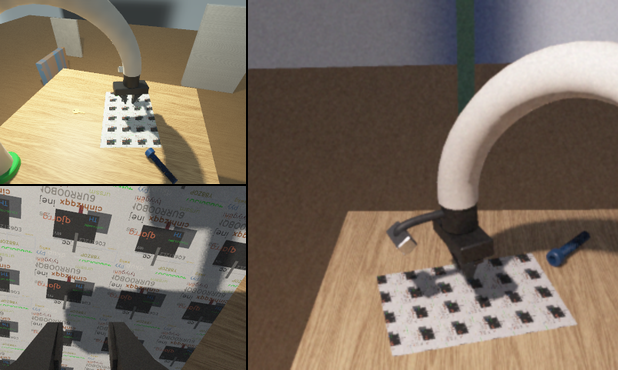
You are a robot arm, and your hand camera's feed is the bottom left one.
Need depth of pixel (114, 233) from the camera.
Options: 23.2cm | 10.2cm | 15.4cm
15.4cm
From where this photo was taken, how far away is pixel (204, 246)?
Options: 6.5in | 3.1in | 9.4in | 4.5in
6.5in
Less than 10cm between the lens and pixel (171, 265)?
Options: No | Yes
No
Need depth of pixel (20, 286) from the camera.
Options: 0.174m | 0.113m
0.174m
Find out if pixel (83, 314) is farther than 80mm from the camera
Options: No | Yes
Yes
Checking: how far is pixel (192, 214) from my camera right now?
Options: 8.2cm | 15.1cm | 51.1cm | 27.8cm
15.1cm
